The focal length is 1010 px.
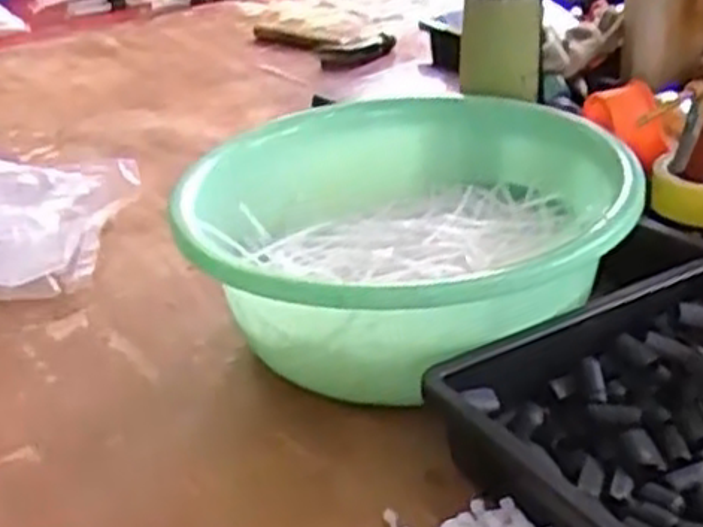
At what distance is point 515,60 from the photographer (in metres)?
0.853

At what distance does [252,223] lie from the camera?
0.738 metres

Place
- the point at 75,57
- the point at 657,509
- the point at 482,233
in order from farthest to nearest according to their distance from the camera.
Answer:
1. the point at 75,57
2. the point at 482,233
3. the point at 657,509

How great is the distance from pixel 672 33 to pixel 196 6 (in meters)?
0.769

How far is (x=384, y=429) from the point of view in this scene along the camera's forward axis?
2.103ft

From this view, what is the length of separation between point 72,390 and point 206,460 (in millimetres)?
129

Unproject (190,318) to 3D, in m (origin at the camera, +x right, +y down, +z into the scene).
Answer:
(-0.125, 0.043, 0.786)

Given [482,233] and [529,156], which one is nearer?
[482,233]

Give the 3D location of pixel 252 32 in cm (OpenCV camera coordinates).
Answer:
(-13.9, -32.7, 144.6)

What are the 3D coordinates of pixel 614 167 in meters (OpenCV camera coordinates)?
(0.189, -0.069, 0.728)

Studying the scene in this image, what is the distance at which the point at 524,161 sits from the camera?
0.779m

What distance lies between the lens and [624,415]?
583 mm

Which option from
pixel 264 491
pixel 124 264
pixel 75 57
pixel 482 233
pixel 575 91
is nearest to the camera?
pixel 264 491

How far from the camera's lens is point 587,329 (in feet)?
2.074

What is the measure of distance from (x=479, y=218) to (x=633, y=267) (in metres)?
0.115

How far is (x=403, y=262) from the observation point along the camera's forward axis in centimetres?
68.2

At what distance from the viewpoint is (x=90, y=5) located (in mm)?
1542

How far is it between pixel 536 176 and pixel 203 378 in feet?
0.969

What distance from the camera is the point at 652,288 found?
65.8cm

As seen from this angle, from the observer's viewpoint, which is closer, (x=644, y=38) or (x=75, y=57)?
(x=644, y=38)

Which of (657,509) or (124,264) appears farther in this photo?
(124,264)

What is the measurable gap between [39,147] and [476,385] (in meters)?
0.681

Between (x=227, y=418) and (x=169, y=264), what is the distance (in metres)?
0.245
